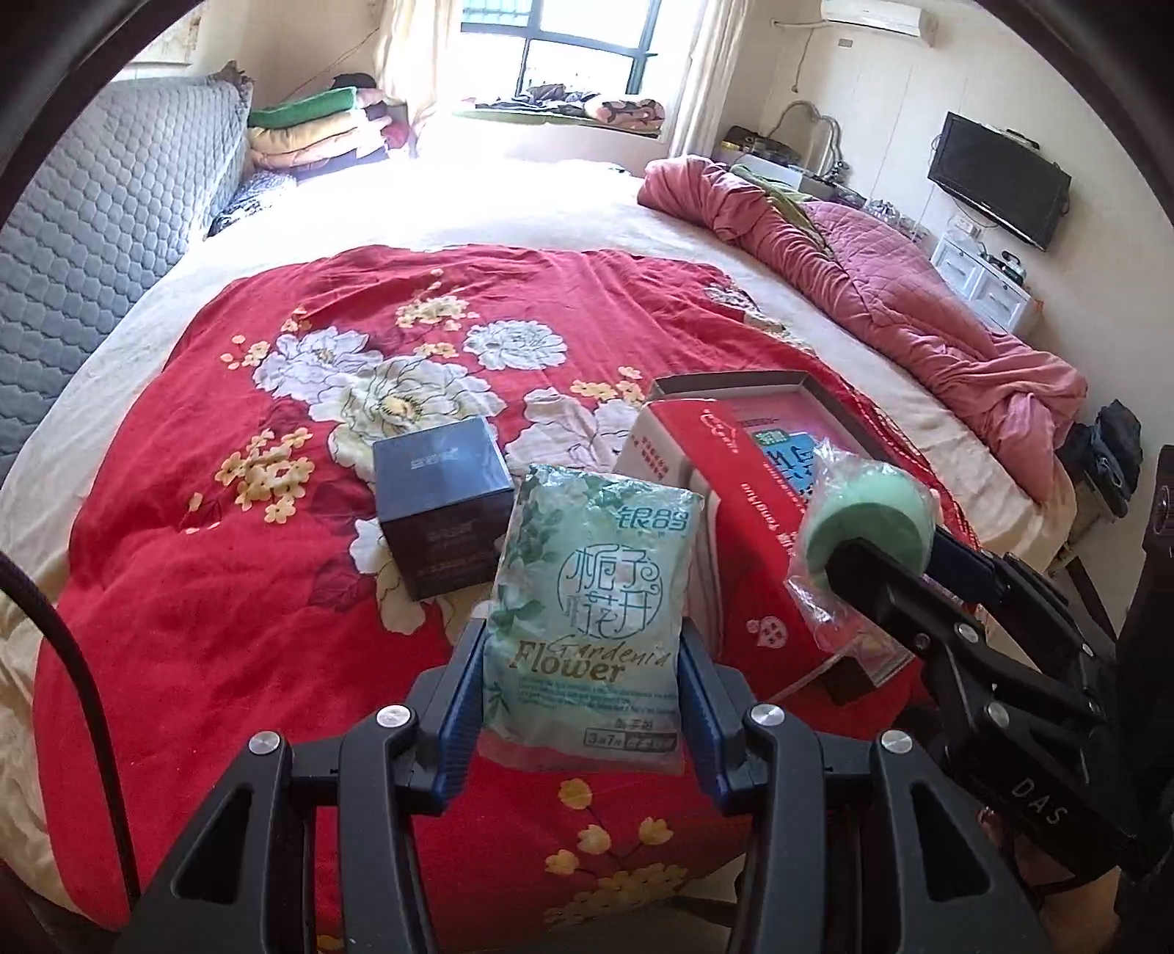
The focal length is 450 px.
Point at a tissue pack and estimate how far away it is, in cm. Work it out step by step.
Position in the image: (595, 595)
Opposite edges: (490, 613), (681, 627)
Apparent size = sqrt((681 - 490)^2 + (627 - 613)^2) = 192 px
Real size ≈ 4.5 cm
Distance = focal length * real size / apparent size = 450 * 4.5 / 192 = 10.5 cm
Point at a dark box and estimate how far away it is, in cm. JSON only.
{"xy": [441, 500], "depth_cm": 22.0}
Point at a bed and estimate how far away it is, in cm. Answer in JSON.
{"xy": [514, 199], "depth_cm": 87.1}
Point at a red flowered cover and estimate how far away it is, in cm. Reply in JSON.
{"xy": [243, 470], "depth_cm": 27.2}
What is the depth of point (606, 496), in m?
0.115
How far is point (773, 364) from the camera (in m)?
0.495
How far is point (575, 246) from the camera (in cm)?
68.0
